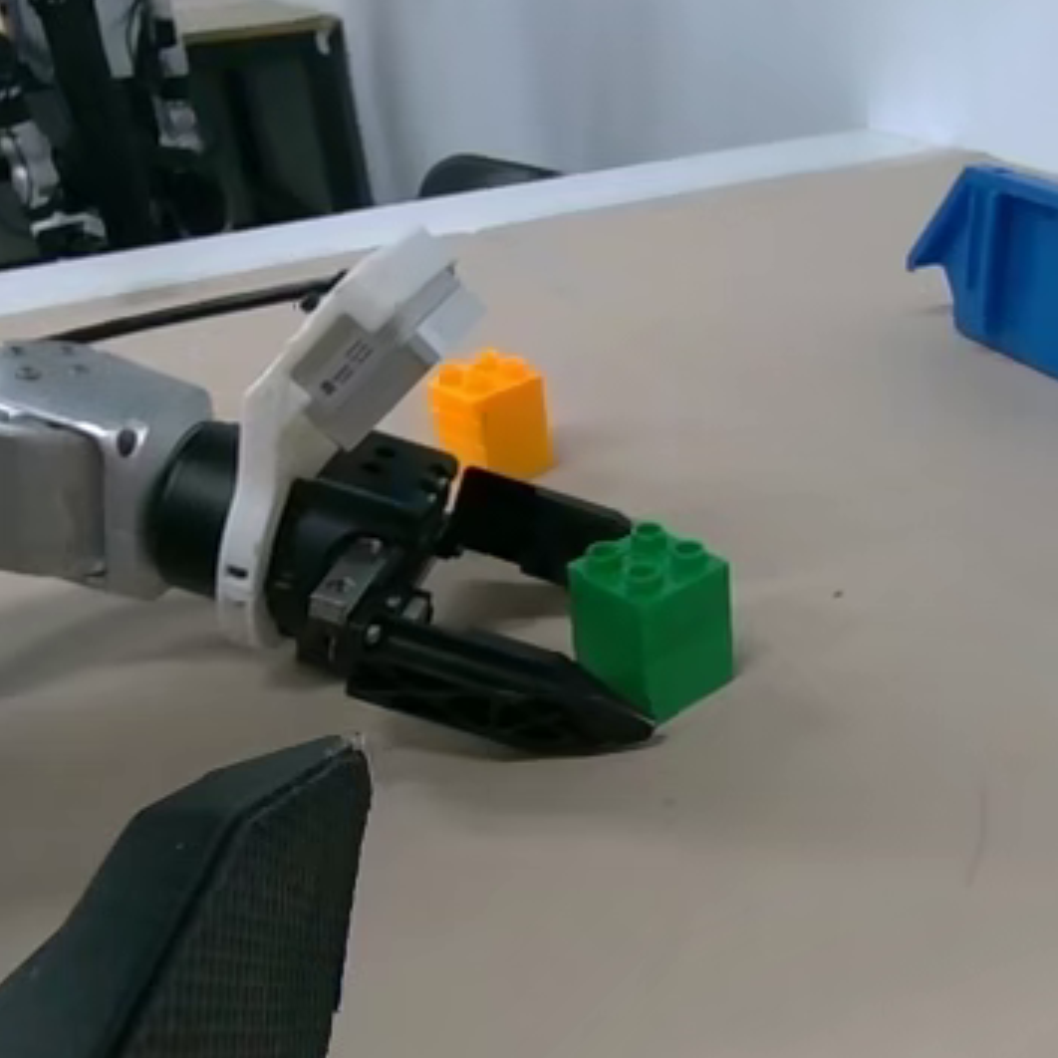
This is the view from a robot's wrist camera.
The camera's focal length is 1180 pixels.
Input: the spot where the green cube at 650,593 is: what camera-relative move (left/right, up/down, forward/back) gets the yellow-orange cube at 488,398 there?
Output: right by 5.8 centimeters, then down by 7.5 centimeters, then back by 12.3 centimeters
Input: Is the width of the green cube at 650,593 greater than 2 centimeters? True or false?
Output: true
